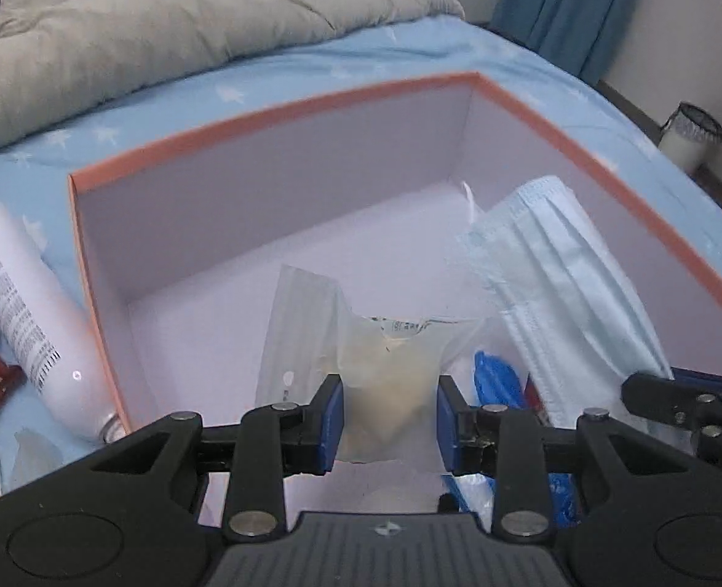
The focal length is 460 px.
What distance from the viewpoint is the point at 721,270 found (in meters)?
0.41

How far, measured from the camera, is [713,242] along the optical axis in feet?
1.44

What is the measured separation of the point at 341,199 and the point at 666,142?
6.044ft

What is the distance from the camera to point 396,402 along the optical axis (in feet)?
0.47

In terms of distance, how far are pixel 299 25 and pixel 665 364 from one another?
0.54 meters

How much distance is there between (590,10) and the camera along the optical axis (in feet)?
5.10

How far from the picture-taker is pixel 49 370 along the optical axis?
210mm

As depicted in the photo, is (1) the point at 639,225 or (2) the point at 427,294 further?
(2) the point at 427,294

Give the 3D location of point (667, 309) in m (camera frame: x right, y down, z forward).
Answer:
(0.199, 0.012, 0.253)

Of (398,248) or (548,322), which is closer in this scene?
(548,322)

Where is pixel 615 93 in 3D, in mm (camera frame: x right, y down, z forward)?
(1216, -962, 1821)

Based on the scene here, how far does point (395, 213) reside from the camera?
374mm

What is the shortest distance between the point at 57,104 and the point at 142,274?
0.876ft

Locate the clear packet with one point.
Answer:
[385,385]

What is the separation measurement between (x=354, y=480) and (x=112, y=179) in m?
0.21

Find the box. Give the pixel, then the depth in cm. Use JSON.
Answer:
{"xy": [274, 120], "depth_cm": 25.6}

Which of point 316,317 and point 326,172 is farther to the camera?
point 326,172

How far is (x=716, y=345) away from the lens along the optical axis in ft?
0.74

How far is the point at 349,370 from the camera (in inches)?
5.90
